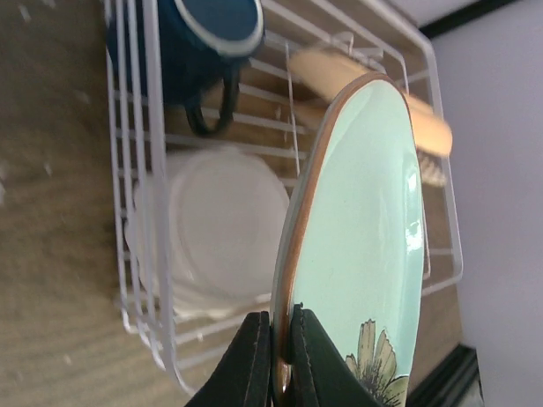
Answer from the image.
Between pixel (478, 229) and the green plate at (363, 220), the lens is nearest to the green plate at (363, 220).
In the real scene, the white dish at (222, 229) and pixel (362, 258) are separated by 0.111 meters, point to point.
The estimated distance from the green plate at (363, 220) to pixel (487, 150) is 0.700 meters.
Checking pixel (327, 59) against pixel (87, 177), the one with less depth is pixel (87, 177).
